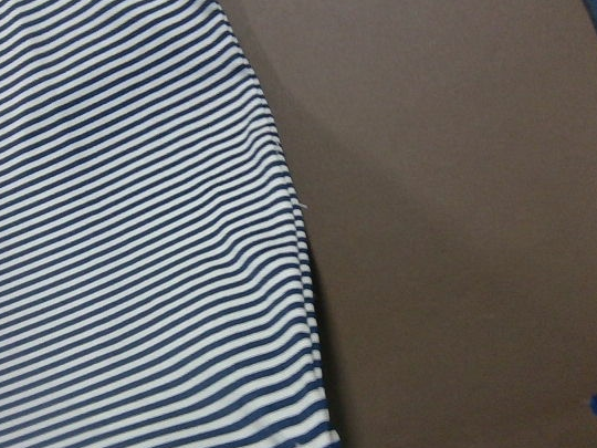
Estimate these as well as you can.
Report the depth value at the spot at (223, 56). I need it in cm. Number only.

26.4

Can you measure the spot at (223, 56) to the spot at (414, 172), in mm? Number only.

113

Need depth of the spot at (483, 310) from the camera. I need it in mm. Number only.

246

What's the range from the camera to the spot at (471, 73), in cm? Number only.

24.4

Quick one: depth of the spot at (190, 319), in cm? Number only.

26.5

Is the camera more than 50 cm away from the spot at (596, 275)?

Nope

